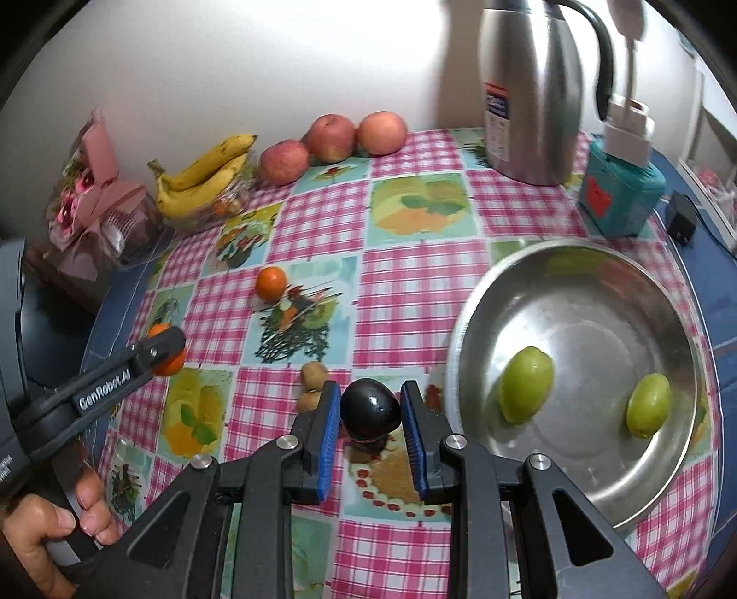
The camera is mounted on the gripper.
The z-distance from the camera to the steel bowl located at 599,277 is 187 millimeters.
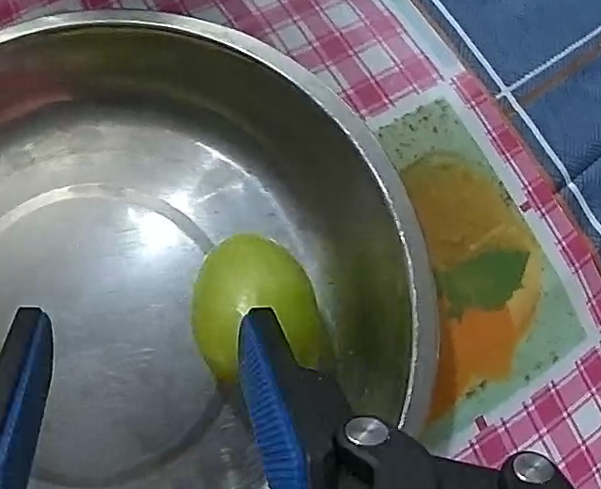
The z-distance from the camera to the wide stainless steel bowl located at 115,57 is 204 millimeters.
